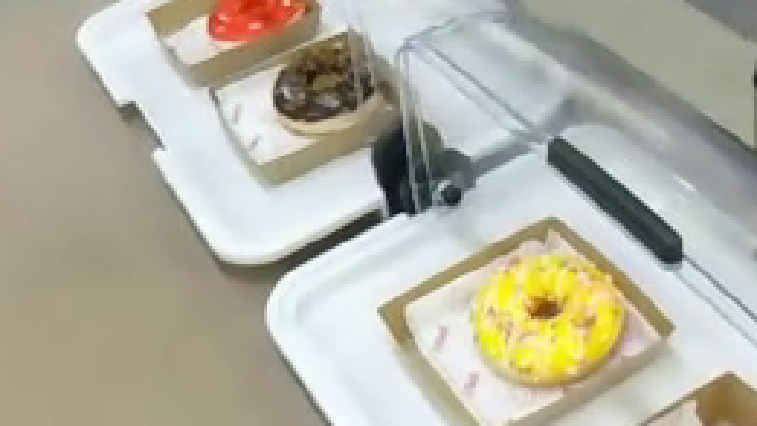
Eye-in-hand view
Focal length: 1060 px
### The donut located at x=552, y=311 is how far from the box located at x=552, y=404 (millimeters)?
roughly 71 mm

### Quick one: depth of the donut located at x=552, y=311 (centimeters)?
Close to 66.7 cm.

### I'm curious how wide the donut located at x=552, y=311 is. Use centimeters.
My estimate is 9.0 cm.

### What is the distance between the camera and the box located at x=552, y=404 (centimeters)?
62.3 cm from the camera.

